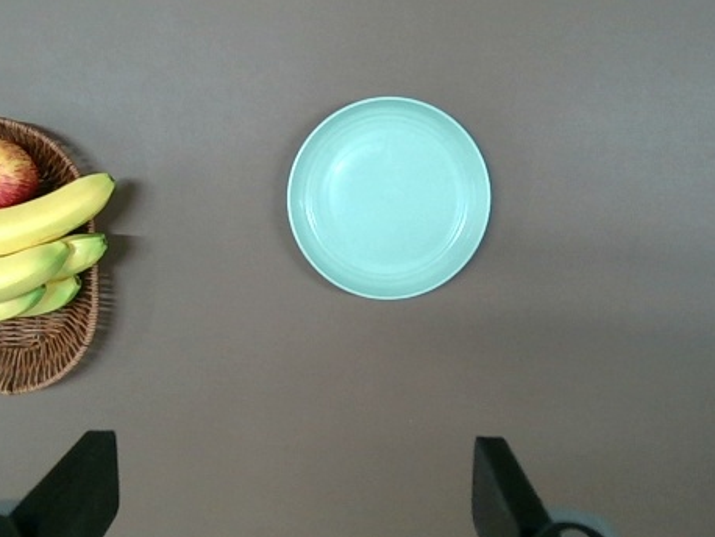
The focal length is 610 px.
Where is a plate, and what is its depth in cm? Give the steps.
Location: (389, 195)
Edge pixels: (288, 198), (489, 198)
Span in pixels = 489 - 288 = 201 px
Actual span ~ 19.9 cm
Distance = focal length * actual span / span in pixels = 610 * 19.9 / 201 = 60.4 cm
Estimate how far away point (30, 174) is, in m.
0.572
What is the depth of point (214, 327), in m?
0.638
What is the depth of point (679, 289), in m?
0.628
